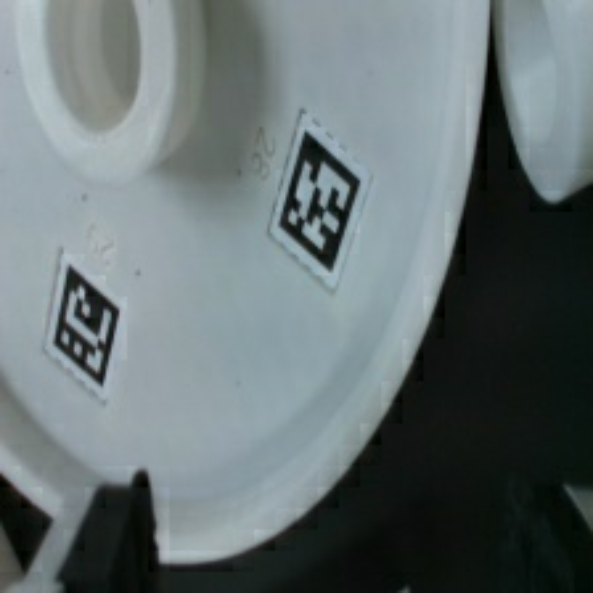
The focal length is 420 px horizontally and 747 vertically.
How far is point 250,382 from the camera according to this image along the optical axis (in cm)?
15.2

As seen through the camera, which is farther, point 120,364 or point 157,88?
point 120,364

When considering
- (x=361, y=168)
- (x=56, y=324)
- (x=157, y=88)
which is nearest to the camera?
(x=157, y=88)

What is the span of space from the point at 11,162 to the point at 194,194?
0.210 ft

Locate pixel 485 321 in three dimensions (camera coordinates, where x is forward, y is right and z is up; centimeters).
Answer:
(14.4, 6.3, -0.6)

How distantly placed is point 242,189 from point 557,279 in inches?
4.19

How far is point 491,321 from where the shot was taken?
144 mm

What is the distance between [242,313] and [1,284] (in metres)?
0.089

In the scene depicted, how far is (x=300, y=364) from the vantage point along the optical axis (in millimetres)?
148

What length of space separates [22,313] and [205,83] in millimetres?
86

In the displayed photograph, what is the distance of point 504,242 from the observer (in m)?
0.139

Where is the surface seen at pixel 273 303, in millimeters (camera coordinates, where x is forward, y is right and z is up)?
(145, -9, -2)

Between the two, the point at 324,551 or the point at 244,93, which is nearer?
the point at 244,93

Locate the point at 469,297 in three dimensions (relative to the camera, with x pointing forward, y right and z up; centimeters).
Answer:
(14.2, 5.7, -0.1)

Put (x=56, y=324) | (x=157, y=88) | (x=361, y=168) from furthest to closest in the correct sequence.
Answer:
(x=56, y=324)
(x=361, y=168)
(x=157, y=88)

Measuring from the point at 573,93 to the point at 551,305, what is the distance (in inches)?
2.43

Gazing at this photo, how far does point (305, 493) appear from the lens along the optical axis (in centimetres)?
15.5

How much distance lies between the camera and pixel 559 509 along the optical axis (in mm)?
74

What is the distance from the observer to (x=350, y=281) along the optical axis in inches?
5.56

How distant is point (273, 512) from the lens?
0.159 meters

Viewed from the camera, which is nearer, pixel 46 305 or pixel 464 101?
pixel 464 101

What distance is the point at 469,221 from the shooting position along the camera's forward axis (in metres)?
0.138

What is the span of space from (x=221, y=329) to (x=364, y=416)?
0.053 metres
